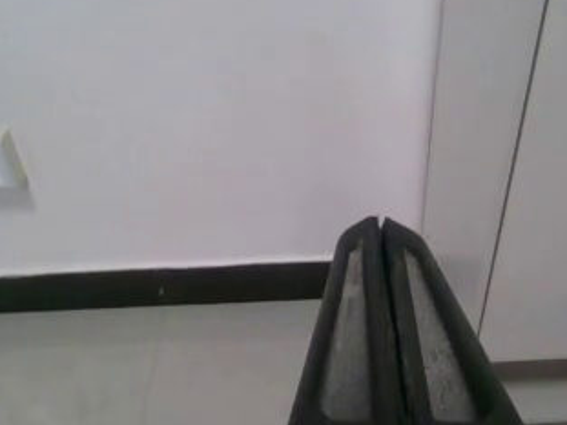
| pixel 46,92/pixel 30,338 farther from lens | Pixel 30,338. |
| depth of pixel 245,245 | 69.0 cm. |
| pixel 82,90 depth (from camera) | 59.8 cm. |
